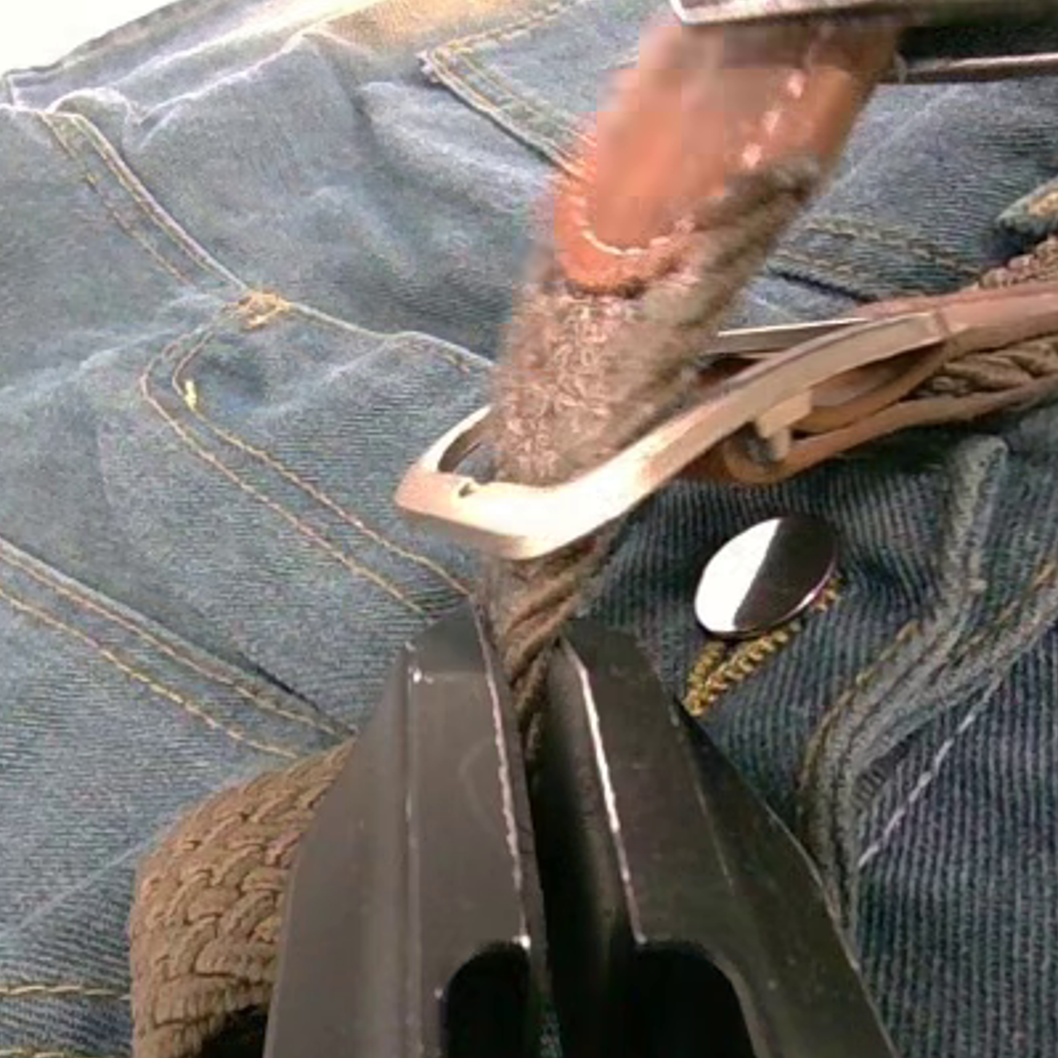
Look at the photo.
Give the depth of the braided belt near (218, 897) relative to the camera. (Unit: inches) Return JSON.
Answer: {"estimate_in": 3.2}
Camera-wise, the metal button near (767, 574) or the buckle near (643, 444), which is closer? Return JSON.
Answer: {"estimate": "buckle"}
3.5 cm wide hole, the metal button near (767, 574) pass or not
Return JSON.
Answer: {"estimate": true}
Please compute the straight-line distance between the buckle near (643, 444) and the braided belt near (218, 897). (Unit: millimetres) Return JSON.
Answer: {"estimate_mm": 48}
